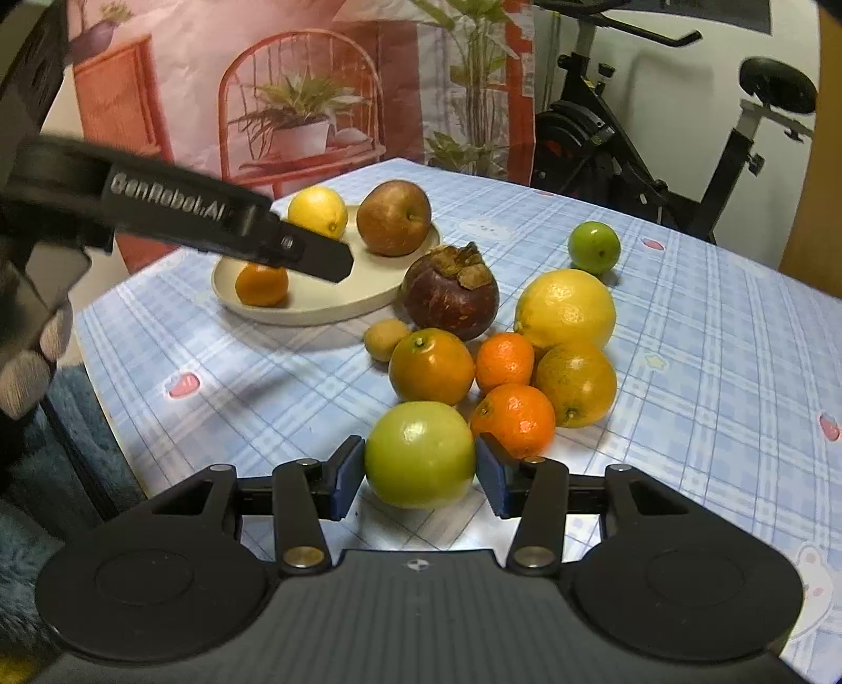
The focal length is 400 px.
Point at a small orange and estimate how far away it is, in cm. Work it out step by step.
Pixel: (515, 414)
Opposite edges: (482, 400), (553, 438)
Size in the image = √((553 - 482)² + (438 - 400)²) = 81 px
True size ≈ 3.6 cm
Depth = focal length × true size / size in the image = 400 × 3.6 / 81 = 17.8 cm
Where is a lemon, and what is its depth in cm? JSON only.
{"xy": [565, 305], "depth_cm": 20.4}
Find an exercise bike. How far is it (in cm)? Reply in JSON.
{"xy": [585, 158], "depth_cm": 102.6}
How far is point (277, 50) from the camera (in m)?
0.675
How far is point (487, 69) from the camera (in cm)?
90.7
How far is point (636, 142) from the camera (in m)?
1.118
